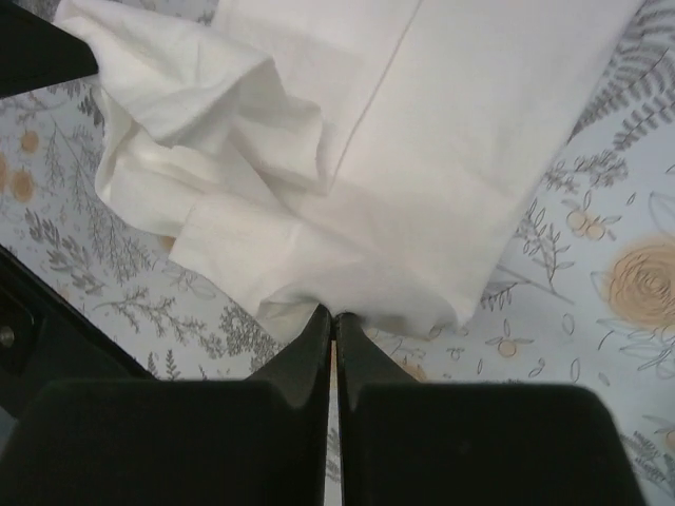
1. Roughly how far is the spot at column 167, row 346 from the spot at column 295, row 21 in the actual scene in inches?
In the real scene, the spot at column 167, row 346 and the spot at column 295, row 21 are separated by 9.6 in, point to point.
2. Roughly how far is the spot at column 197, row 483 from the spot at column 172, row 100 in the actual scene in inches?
In the real scene, the spot at column 197, row 483 and the spot at column 172, row 100 are separated by 7.1 in, point to point.
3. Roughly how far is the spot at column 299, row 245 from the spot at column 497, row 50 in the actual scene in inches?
In the real scene, the spot at column 299, row 245 and the spot at column 497, row 50 are separated by 6.0 in, point to point.
